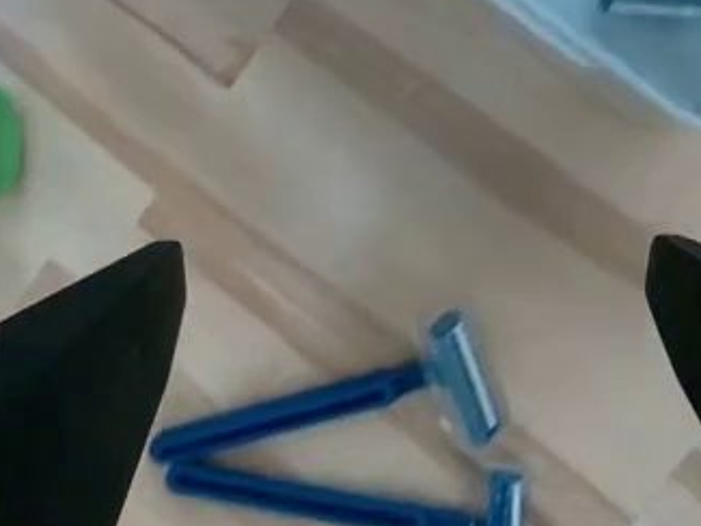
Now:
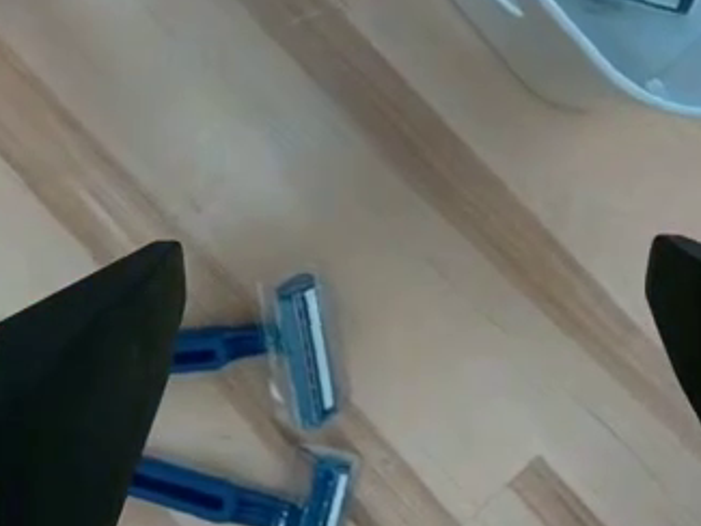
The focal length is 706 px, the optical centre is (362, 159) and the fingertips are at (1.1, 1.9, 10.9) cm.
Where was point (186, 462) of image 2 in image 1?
[377, 492]
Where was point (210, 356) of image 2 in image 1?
[380, 396]
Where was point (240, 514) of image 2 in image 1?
out of view
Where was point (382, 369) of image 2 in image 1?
[535, 386]
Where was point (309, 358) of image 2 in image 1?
[468, 386]
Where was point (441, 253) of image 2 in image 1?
[569, 275]
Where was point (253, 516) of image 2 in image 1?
out of view
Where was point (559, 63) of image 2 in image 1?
[630, 101]
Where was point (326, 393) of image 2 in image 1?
[488, 414]
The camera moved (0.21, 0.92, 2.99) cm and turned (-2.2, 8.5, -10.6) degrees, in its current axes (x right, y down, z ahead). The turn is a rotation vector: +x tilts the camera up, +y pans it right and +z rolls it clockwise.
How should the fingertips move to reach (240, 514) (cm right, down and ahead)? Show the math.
Same point in image 1: out of view, so can't triangulate
Depth: about 18.9 cm
Right of the camera = (x - centre x) * depth / focal length = (240 - 362) * 18.9 / 706 = -3.3 cm
Down from the camera = (y - centre y) * depth / focal length = (514 - 159) * 18.9 / 706 = 9.5 cm
Offset = (right, down, depth) - fingertips = (-3.3, 9.5, 18.9) - (1.1, 1.9, 10.9) = (-4.4, 7.6, 8.0) cm
Between the fingers? no
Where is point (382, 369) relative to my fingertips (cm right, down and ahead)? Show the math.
Same point in image 1: (535, 386)
Lens distortion: small
Corrected for the turn = (535, 386) rotated by (2.2, -8.5, 10.6) degrees = (386, 370)
Parallax in x = 386 - 382 = 4 px, too small to triangulate
Depth: about 19.7 cm
Right of the camera = (x - centre x) * depth / focal length = (382 - 362) * 19.7 / 706 = 0.6 cm
Down from the camera = (y - centre y) * depth / focal length = (369 - 159) * 19.7 / 706 = 5.9 cm
Offset = (right, down, depth) - fingertips = (0.6, 5.9, 19.7) - (1.1, 1.9, 10.9) = (-0.5, 4.0, 8.8) cm
Between the fingers? no
